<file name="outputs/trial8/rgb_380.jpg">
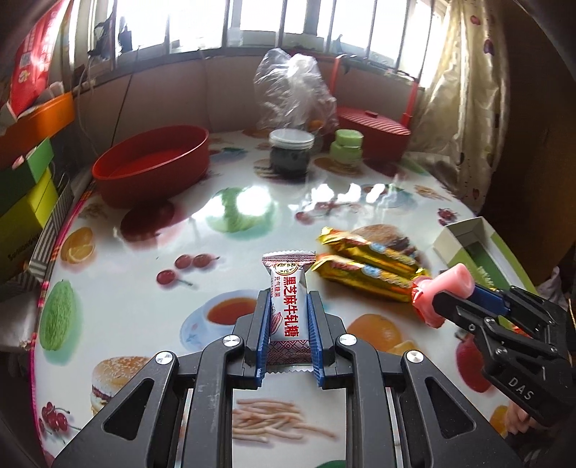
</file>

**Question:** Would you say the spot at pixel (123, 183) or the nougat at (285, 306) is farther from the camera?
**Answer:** spot at pixel (123, 183)

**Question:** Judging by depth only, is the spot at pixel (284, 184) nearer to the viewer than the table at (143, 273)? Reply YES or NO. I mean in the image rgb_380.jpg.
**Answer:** NO

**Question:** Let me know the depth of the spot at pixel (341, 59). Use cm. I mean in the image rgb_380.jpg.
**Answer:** 36

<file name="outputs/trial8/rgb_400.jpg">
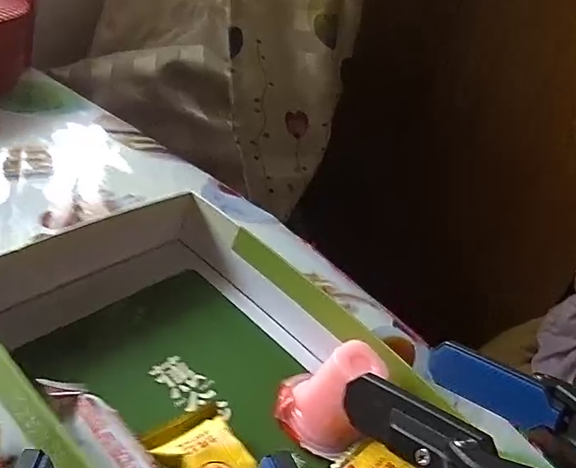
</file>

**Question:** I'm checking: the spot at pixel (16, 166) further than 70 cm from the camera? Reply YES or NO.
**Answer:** NO

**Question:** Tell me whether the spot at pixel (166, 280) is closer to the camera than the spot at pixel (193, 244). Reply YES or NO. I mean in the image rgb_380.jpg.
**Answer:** YES

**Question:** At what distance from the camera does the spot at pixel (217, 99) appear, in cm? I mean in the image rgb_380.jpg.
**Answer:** 44

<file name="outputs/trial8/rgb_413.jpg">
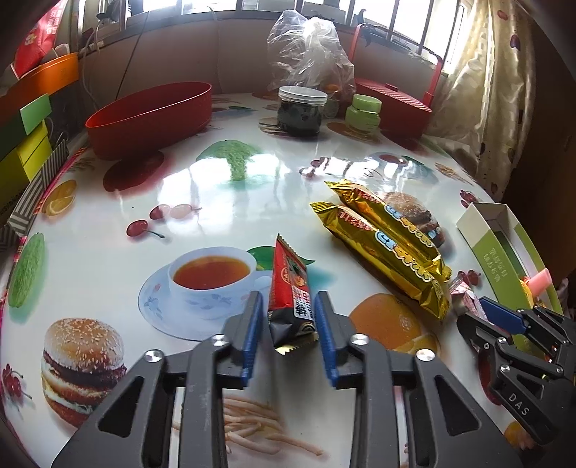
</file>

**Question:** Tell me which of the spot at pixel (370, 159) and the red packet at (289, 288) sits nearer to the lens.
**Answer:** red packet at (289, 288)

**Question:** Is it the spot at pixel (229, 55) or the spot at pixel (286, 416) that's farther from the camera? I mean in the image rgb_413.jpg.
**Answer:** spot at pixel (229, 55)

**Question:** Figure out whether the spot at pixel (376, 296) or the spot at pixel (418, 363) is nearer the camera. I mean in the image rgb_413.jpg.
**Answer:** spot at pixel (418, 363)

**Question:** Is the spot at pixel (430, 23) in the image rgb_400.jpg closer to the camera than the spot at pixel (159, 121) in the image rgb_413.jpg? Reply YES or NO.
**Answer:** NO

